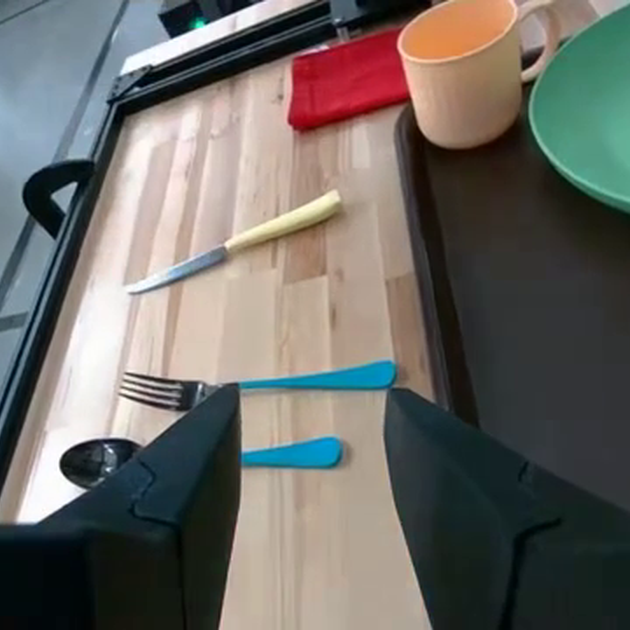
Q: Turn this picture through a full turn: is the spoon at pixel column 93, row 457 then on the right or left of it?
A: left
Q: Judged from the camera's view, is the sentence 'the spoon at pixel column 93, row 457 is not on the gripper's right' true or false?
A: true
